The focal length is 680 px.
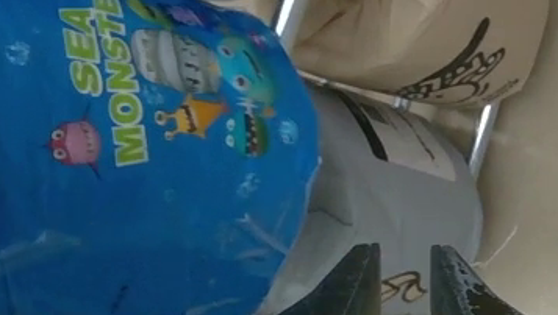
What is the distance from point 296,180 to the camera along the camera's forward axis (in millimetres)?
190

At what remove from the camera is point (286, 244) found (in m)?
0.20

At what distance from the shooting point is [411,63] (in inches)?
10.01

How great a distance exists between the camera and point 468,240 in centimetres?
33.5

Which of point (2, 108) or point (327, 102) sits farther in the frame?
point (327, 102)

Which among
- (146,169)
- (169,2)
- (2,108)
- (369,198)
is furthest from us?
(369,198)

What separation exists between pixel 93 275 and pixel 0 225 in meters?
0.02

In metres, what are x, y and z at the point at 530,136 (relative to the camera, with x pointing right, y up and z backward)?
(0.135, 0.010, -0.350)

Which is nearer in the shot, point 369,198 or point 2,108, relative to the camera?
point 2,108

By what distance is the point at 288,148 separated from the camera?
186mm

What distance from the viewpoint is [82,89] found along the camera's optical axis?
14.9cm

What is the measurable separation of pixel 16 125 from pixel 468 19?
173 millimetres

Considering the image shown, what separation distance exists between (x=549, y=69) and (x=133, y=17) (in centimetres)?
25.2

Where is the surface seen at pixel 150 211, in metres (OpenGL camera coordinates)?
(-0.027, -0.011, -0.160)

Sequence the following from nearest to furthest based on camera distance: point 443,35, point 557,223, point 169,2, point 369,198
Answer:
point 169,2 → point 443,35 → point 369,198 → point 557,223

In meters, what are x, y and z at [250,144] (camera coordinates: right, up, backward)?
(-0.006, 0.004, -0.178)

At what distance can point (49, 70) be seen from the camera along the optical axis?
0.14 m

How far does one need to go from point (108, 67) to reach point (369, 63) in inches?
4.84

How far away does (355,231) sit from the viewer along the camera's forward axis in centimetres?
26.4

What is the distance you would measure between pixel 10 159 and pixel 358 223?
6.00 inches

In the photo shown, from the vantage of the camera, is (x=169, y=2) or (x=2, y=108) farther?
(x=169, y=2)

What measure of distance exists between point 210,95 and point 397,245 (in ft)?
0.46

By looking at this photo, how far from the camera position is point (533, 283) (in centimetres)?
34.5
